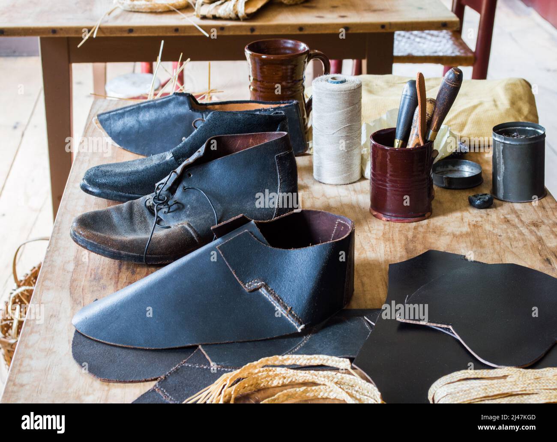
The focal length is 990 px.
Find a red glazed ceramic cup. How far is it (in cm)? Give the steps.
Pixel: (400, 180)
Edge pixels: (391, 127), (408, 222)
Size in the image = √((408 - 391)² + (222 - 127)²) = 97 px
Real size ≈ 9.8 cm
Depth = focal length × real size / size in the image = 990 × 9.8 / 97 = 100.0 cm
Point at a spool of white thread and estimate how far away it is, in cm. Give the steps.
Pixel: (337, 128)
Edge pixels: (336, 74), (337, 183)
Size in the image = √((337 - 336)² + (183 - 74)²) = 109 px
Real size ≈ 11.9 cm
Depth = focal length × real size / size in the image = 990 × 11.9 / 109 = 108.1 cm
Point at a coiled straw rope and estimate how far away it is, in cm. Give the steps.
Pixel: (291, 376)
Edge pixels: (184, 401), (373, 384)
Size in the image = √((373 - 184)² + (401 - 384)²) = 190 px
Real size ≈ 14.8 cm
Depth = focal length × real size / size in the image = 990 × 14.8 / 190 = 77.1 cm
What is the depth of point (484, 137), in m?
1.195
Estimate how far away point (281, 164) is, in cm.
97.9
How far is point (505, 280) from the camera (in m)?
0.883
